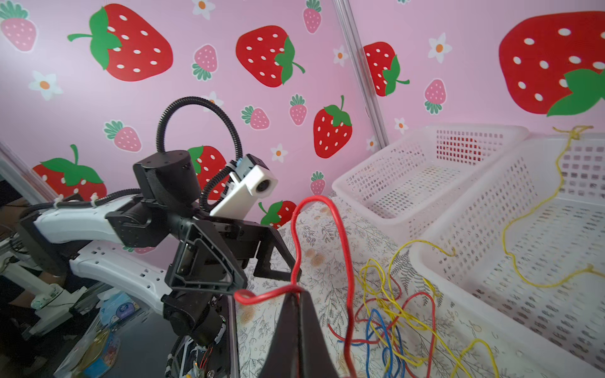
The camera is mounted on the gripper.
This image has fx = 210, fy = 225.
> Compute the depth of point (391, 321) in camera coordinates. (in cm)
Close to 34.2 cm.
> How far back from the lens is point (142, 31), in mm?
About 565 mm from the camera.
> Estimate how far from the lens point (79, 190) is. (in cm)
Approximately 59.7 cm.
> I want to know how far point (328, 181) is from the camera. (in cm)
Estimated at 85.1 cm.
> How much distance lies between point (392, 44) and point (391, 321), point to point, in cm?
The distance is about 68.6 cm.
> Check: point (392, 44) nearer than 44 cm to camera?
nope
